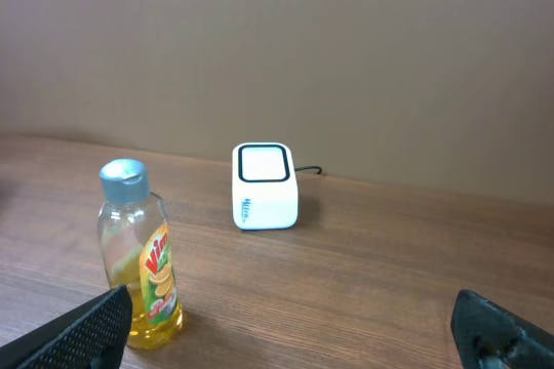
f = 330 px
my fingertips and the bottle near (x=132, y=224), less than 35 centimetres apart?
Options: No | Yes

Yes

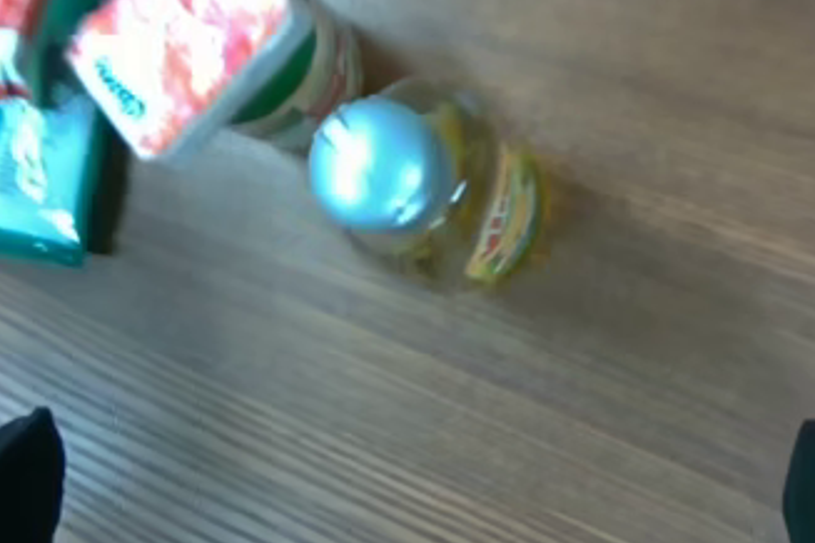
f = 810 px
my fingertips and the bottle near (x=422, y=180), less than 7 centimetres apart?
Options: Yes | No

No

